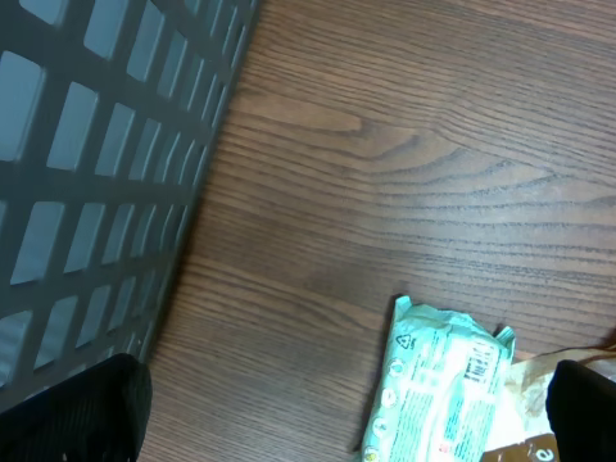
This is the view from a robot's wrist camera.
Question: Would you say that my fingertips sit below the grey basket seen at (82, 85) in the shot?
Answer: yes

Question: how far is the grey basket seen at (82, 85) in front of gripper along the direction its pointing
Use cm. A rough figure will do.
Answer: around 6 centimeters

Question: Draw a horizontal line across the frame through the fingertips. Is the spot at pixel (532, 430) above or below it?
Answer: below

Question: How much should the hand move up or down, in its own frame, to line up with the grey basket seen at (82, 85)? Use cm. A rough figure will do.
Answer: 6 centimeters up

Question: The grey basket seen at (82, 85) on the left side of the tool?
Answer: yes

